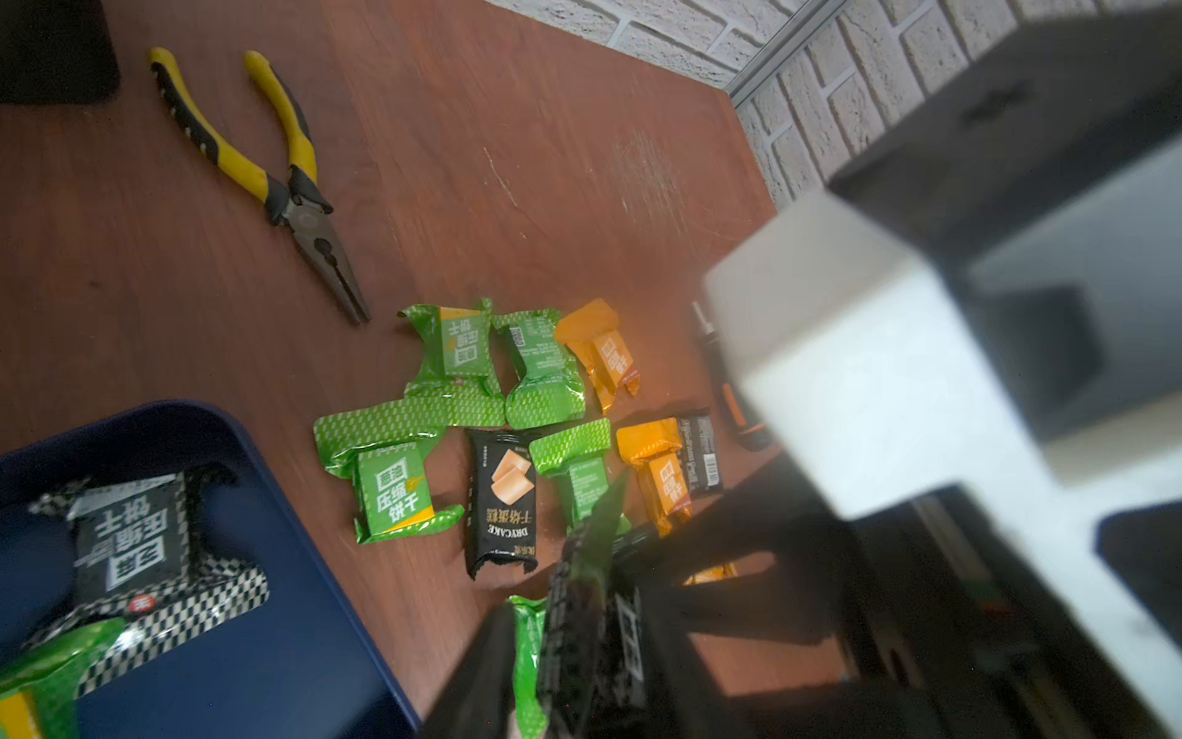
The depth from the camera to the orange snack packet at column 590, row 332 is 33.9 centimeters.
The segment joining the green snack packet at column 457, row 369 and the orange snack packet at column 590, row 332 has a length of 12.0 centimeters.
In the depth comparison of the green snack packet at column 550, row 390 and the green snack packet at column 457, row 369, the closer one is the green snack packet at column 457, row 369.
